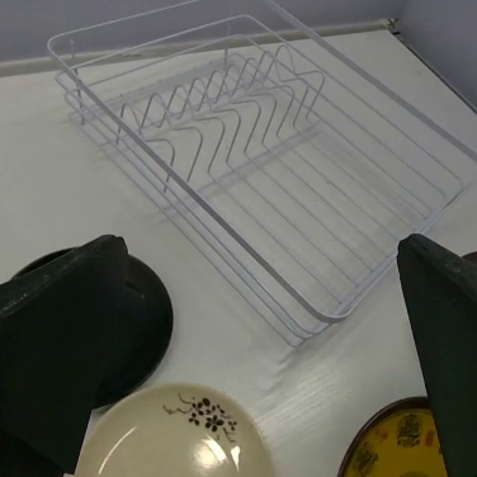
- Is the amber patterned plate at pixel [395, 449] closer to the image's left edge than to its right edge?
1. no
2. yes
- 1
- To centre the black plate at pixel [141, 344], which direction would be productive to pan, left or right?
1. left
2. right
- 1
